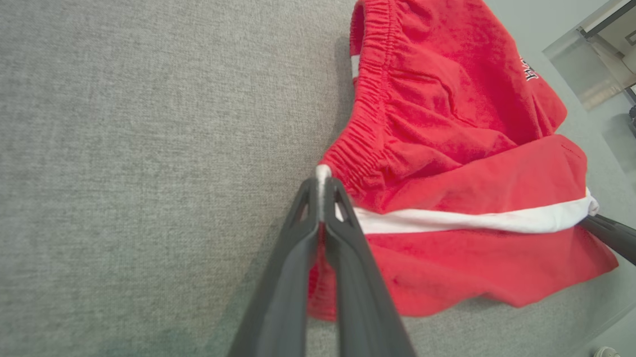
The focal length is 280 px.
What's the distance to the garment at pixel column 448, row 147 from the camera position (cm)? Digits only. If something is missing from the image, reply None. 15.7
